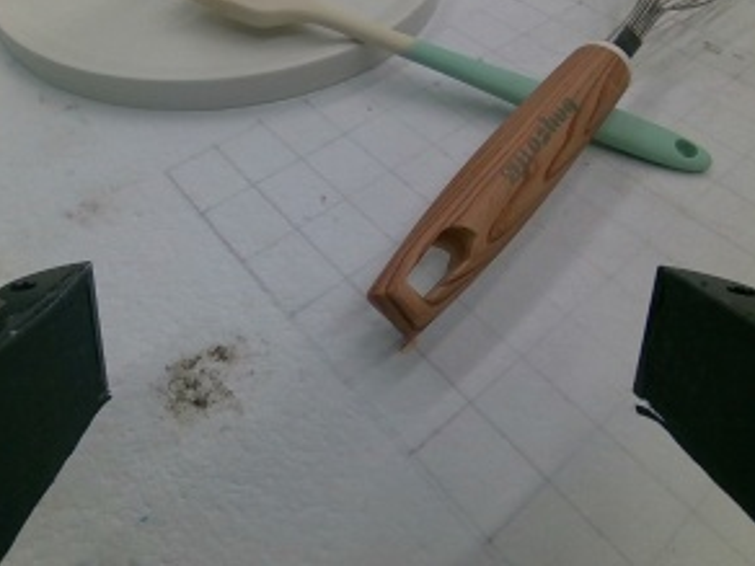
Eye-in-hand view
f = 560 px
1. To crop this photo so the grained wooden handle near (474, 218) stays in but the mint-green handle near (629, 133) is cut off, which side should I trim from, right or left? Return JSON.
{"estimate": "right"}
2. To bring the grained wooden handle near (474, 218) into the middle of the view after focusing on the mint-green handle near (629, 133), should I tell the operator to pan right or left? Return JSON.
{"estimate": "left"}
